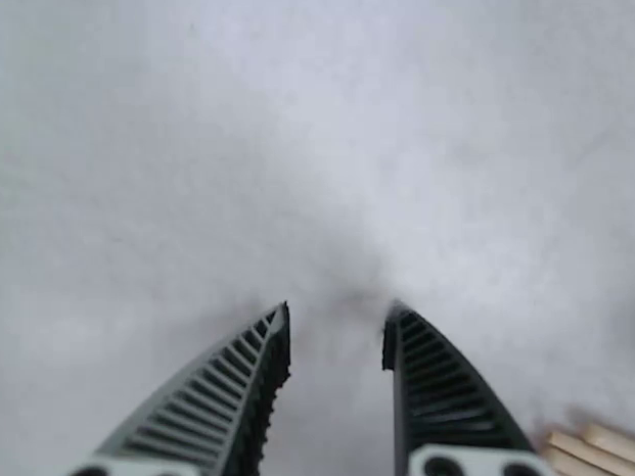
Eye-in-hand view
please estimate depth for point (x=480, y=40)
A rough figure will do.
10 centimeters
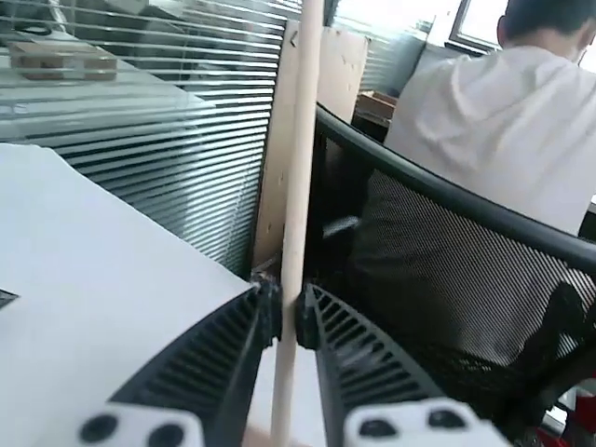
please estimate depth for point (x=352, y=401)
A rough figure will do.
8 centimeters
